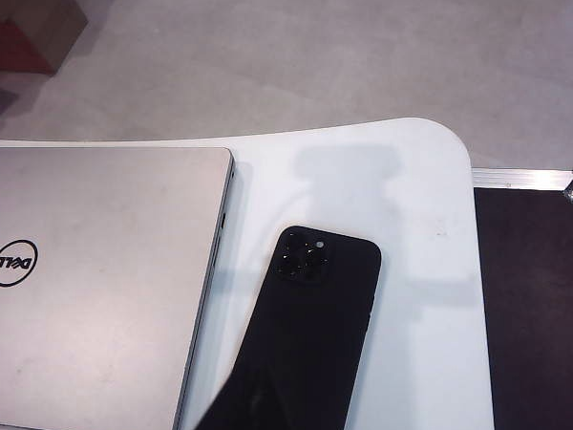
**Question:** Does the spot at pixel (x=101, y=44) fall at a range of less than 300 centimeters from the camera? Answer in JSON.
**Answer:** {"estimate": true}

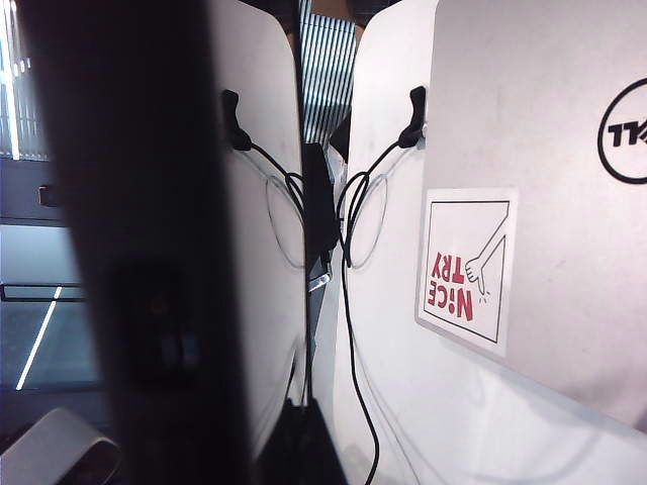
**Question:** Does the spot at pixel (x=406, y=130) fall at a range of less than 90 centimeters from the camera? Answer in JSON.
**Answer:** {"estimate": true}

